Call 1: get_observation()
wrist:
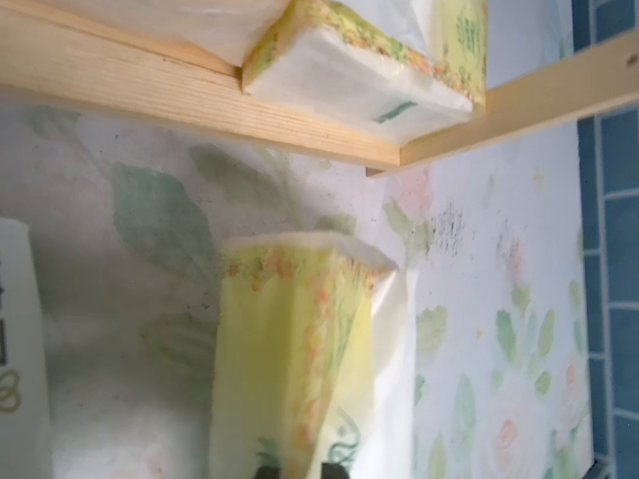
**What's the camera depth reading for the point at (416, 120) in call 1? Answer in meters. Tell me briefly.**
Maybe 0.156 m.

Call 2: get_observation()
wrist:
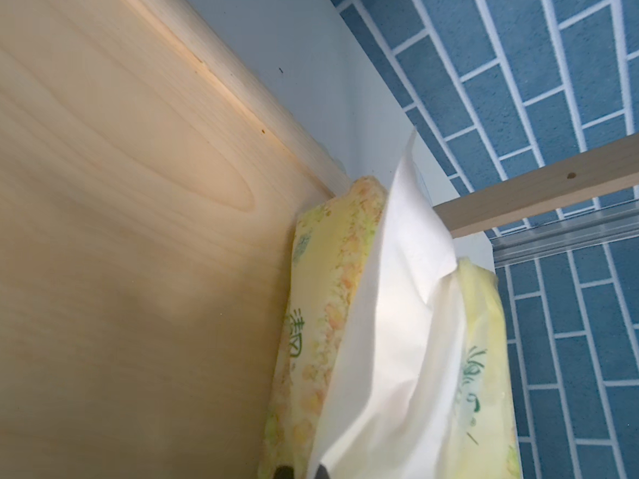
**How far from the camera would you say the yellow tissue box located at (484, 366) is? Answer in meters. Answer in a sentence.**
It's roughly 0.123 m from the lens.

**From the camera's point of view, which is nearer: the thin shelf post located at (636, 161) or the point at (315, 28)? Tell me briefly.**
Going with the thin shelf post located at (636, 161).

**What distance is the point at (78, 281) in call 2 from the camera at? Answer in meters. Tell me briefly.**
Looks like 0.097 m.

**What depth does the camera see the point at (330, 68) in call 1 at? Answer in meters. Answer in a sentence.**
I'd say 0.118 m.

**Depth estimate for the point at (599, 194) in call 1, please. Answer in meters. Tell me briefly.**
Somewhere near 0.481 m.

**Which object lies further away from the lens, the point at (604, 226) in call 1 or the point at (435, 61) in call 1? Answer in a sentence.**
The point at (604, 226) in call 1 is farther.

